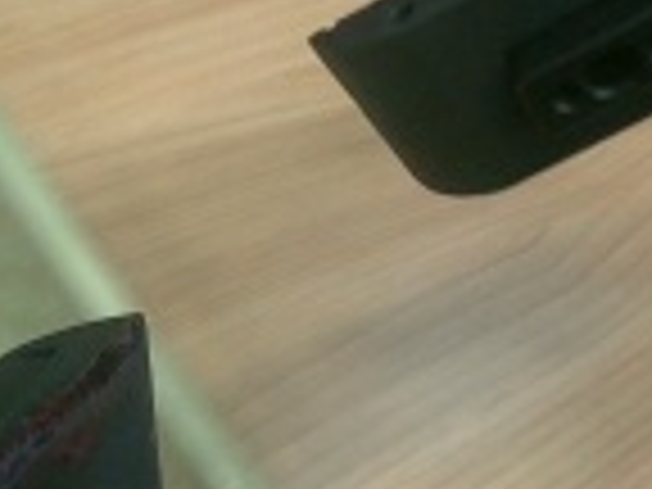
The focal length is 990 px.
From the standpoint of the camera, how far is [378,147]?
31.8cm

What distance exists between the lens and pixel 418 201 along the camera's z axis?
0.996ft

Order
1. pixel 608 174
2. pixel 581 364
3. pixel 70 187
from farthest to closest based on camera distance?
pixel 608 174
pixel 70 187
pixel 581 364

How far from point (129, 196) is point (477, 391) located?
0.113m

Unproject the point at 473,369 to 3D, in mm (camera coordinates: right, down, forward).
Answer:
(40, 34, 263)

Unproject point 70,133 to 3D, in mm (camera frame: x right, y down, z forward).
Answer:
(-73, -32, 307)

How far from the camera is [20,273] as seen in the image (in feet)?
0.638

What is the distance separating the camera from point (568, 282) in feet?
0.941

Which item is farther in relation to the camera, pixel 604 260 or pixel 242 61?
pixel 242 61

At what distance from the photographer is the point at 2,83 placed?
1.043 ft

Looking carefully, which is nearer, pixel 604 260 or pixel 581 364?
pixel 581 364

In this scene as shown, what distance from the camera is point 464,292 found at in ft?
0.923

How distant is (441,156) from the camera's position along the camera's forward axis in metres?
0.104

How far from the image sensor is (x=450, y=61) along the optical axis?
9.7 centimetres

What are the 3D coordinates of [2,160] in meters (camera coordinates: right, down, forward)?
(-0.055, -0.014, 0.185)

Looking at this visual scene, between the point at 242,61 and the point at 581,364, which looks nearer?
the point at 581,364

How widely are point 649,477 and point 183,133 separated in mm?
171

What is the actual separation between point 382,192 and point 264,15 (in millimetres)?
89

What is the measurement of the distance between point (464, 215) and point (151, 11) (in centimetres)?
12.9

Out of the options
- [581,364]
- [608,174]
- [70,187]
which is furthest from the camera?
[608,174]

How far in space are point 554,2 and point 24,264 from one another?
0.123 m

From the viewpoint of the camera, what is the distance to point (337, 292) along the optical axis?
0.908 ft
